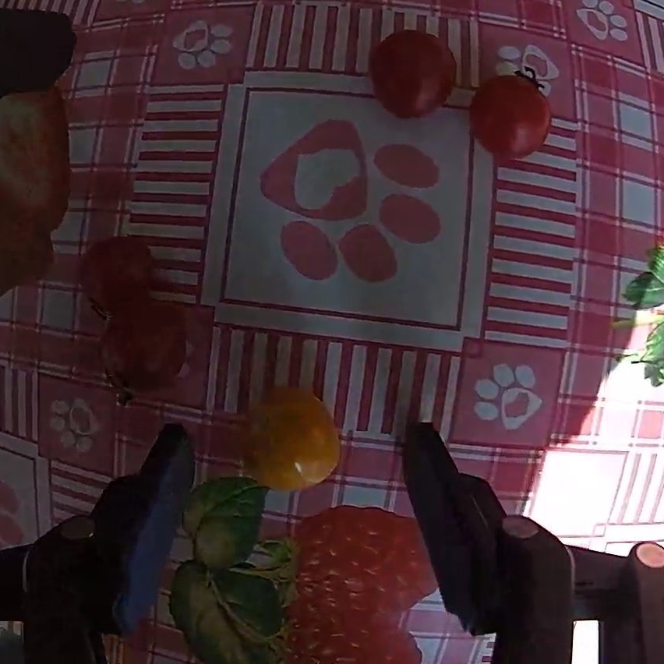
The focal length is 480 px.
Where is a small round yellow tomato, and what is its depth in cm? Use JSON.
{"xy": [293, 438], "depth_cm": 10.5}
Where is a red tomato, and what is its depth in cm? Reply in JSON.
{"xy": [410, 65], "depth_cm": 10.5}
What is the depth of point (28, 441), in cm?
14.0
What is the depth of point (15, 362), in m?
0.139
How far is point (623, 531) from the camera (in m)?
0.113
